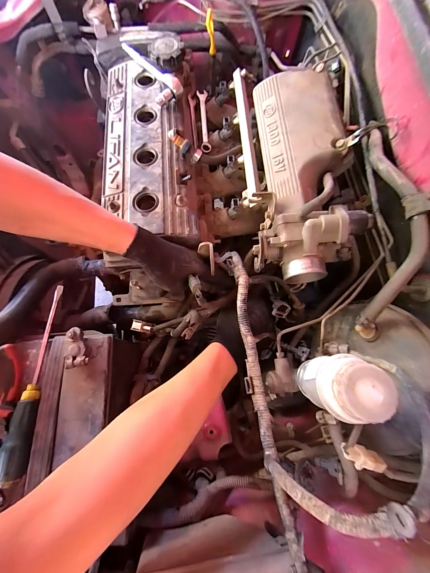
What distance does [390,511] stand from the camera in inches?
5.93

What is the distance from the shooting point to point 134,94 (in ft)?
1.38

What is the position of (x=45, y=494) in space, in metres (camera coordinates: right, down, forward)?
(-0.132, 0.162, 0.183)

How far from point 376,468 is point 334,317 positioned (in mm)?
200

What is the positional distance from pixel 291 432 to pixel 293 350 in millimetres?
181

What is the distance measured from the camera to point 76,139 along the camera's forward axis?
27.68 inches

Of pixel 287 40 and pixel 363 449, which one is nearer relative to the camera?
pixel 363 449

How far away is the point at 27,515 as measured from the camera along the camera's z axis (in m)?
0.17

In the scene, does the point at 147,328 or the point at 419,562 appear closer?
the point at 419,562

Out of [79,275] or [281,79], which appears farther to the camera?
[79,275]

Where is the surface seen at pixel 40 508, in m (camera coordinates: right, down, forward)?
(-0.128, 0.163, 0.172)

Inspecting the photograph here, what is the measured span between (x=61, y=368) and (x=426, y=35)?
54.6 cm

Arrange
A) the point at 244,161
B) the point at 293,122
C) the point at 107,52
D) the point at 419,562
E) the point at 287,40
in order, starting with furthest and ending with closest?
1. the point at 287,40
2. the point at 107,52
3. the point at 244,161
4. the point at 293,122
5. the point at 419,562

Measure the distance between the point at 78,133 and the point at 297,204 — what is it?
28.45 inches

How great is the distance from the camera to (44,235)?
0.28m

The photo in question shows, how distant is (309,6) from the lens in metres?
0.50

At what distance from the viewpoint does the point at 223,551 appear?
0.24 m

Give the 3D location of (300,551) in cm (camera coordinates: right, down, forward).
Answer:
(7.5, 23.3, 20.6)

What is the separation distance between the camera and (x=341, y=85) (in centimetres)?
49.1

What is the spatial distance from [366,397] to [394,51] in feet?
1.48

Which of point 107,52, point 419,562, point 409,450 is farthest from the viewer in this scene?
point 107,52

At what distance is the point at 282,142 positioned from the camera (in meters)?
0.36

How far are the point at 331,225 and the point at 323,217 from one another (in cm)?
1.5
